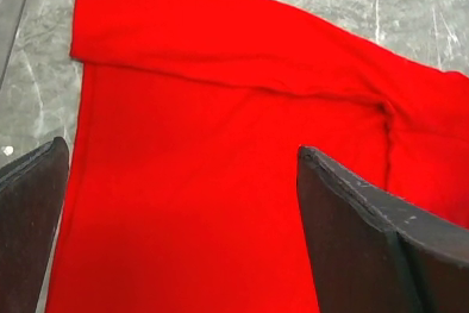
How far is the red cloth @ x=181, y=281 in front of your fingers, counting only the gripper's forward direction, in meters? Tell me briefly.
0.038 m more.
